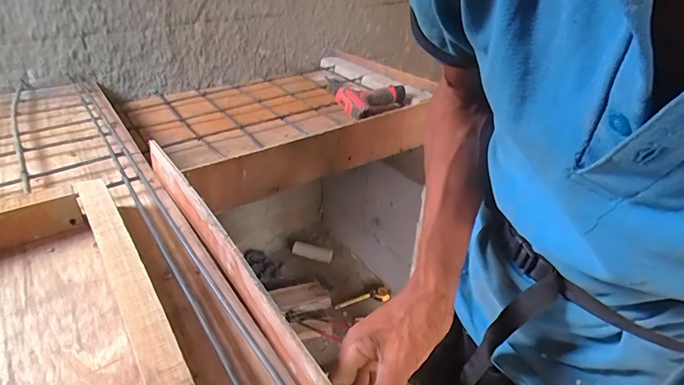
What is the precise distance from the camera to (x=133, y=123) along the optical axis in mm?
1140

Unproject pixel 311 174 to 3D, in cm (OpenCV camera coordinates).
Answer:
(-7.2, -4.2, 93.7)

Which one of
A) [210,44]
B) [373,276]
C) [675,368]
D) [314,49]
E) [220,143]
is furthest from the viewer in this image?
[373,276]

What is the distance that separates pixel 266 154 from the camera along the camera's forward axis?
823mm

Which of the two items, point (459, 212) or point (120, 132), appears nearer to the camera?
point (459, 212)

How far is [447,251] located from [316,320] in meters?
1.187

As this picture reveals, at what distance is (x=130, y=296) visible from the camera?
1.281ft

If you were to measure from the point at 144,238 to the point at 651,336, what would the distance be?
57.4 cm

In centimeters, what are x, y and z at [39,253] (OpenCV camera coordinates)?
(-39.9, 8.1, 51.6)

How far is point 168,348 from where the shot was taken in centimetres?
34.0

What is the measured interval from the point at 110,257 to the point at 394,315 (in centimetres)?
32.0

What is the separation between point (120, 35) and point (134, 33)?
0.042 meters

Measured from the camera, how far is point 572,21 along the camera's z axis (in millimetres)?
205

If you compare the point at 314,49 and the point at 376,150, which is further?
the point at 314,49

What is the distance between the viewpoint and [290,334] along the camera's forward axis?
0.341 metres

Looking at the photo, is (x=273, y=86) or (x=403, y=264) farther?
(x=403, y=264)

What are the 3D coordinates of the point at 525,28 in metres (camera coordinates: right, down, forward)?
(0.107, -0.096, 0.228)

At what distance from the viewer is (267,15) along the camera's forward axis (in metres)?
1.346

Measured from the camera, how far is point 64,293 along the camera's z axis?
45.9cm

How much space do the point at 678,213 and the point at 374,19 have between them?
1.570 metres

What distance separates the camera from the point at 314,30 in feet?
4.779

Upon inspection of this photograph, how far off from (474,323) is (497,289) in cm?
7.4

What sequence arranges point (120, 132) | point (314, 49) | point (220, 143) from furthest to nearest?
point (314, 49) → point (220, 143) → point (120, 132)
